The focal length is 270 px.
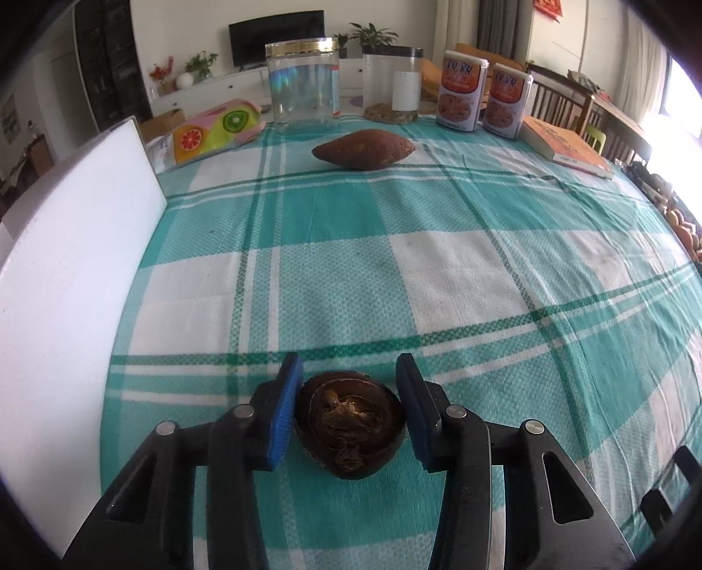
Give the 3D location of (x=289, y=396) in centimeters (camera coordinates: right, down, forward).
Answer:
(-2.0, 3.7, 8.7)

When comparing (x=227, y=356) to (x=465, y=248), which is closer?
(x=227, y=356)

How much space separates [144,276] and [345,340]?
0.16 m

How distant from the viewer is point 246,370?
12.5 centimetres

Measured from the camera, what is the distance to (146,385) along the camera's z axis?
0.379 feet

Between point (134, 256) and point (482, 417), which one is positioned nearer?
point (482, 417)

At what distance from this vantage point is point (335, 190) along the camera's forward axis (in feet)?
0.70

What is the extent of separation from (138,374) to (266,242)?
0.401ft

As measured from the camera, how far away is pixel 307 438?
0.08m

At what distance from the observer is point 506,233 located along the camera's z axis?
0.18 meters

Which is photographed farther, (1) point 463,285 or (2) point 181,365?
(1) point 463,285

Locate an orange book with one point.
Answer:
(566, 146)

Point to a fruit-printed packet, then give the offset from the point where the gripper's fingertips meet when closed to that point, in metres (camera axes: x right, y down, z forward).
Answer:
(215, 131), offset (-0.159, -0.227, 0.127)

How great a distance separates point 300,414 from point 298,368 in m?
0.02

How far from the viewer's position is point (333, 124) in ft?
1.01

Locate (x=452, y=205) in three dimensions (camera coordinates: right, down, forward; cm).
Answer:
(8.6, -7.0, 20.4)

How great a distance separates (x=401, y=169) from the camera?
0.23 m

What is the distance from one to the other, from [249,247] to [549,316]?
206 mm

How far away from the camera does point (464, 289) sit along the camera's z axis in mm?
153
